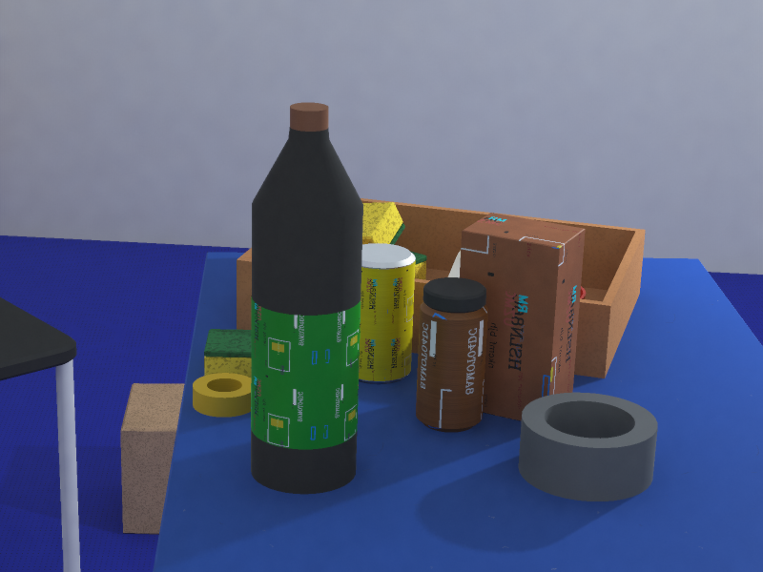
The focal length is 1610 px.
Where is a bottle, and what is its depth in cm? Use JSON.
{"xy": [305, 314], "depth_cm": 125.7}
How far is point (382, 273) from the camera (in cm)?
148.8
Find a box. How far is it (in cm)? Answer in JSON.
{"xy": [525, 306], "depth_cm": 142.3}
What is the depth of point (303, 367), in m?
1.272
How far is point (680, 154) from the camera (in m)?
4.376
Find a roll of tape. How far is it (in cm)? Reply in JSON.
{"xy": [222, 395], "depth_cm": 144.7}
